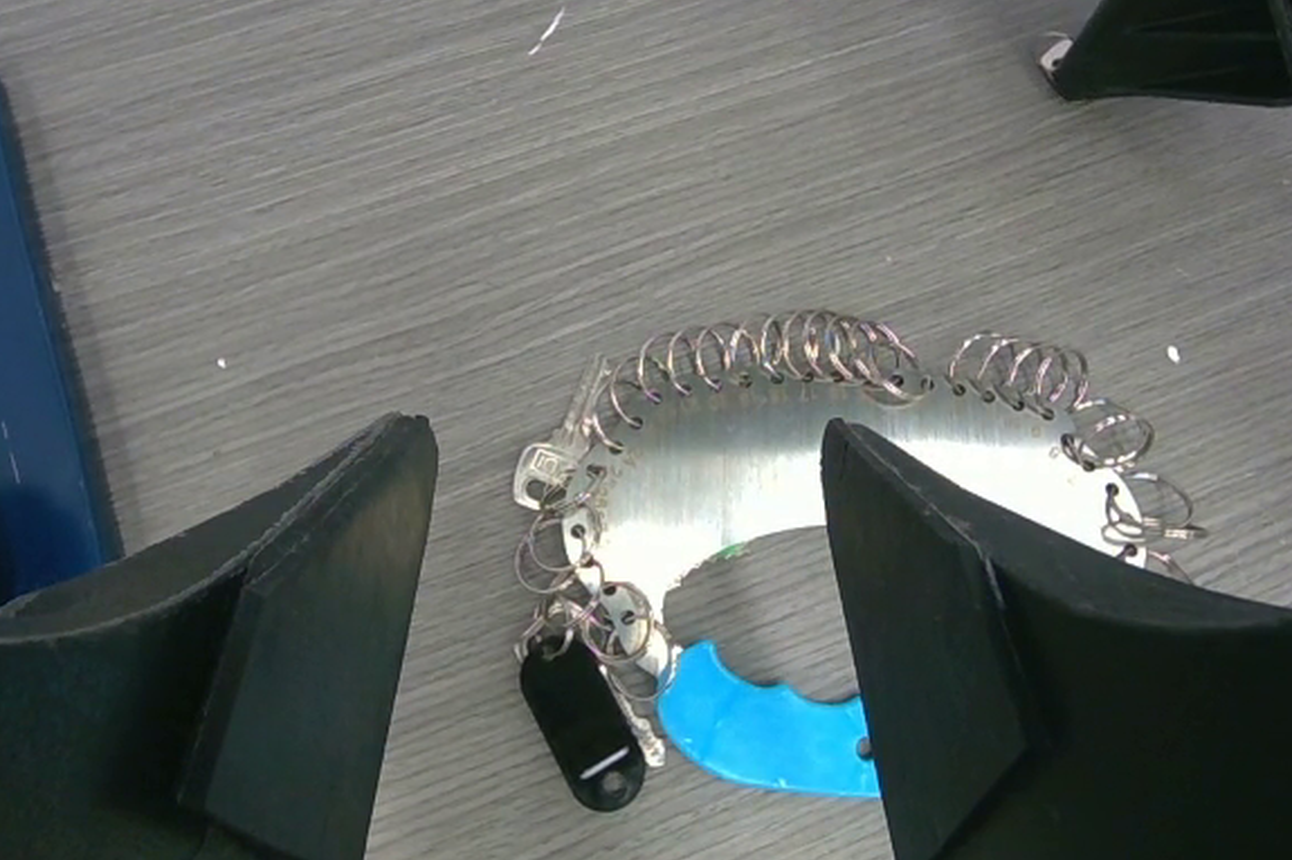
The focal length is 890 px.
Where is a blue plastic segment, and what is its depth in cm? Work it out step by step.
Pixel: (758, 735)
Opposite edges: (755, 785), (791, 691)
Size in pixels = sqrt((791 - 755)**2 + (785 - 691)**2) = 101 px
Actual size ~ 2.6 cm
Depth = focal length * actual size / size in pixels = 890 * 2.6 / 101 = 22.9 cm
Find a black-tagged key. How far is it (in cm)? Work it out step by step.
Pixel: (592, 744)
Opposite edges: (542, 641), (623, 804)
Size in pixels = sqrt((623 - 542)**2 + (804 - 641)**2) = 182 px
Actual size ~ 4.8 cm
Depth = focal length * actual size / size in pixels = 890 * 4.8 / 182 = 23.5 cm
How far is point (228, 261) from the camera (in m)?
0.288
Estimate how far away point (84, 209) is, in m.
0.293
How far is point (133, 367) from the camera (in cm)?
27.6
